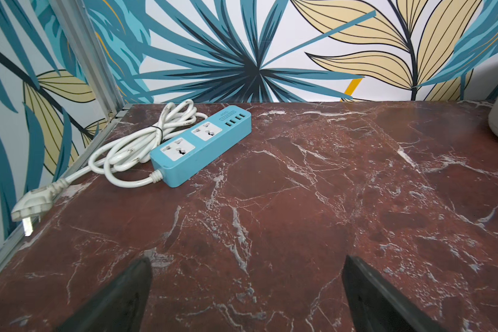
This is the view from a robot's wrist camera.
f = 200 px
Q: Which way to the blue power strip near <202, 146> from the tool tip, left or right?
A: left
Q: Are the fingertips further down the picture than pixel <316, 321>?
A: no
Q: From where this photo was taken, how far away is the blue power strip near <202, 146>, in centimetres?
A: 27.0 centimeters
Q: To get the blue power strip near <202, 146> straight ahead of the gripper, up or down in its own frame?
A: down
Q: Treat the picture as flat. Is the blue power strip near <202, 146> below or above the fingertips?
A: above
